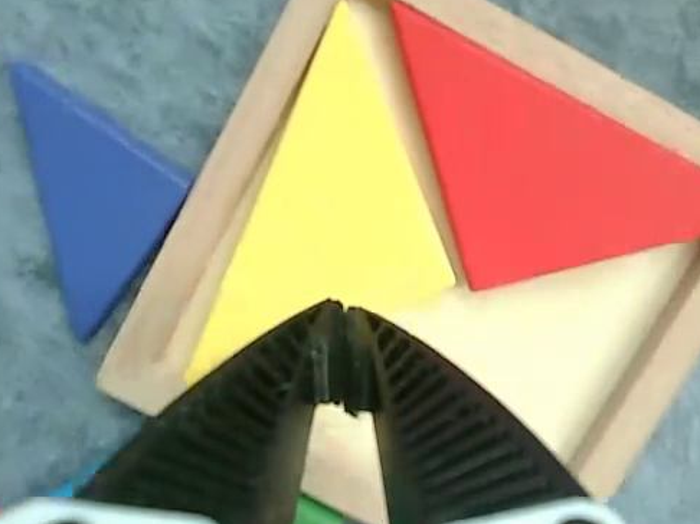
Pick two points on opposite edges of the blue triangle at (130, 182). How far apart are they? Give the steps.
Physical size ≈ 3.3 cm
Edges: (40, 204), (186, 169)
Size in the image = √((186 − 40)² + (204 − 169)²) = 150 px
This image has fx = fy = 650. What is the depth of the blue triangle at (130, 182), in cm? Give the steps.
Depth = focal length × physical size / size in the image = 650 × 3.3 / 150 = 14.3 cm
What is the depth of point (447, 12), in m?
0.140
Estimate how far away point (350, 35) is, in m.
0.140
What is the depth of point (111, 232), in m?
0.145
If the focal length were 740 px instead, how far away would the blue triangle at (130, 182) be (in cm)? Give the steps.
Depth = focal length × physical size / size in the image = 740 × 3.3 / 150 = 16.3 cm
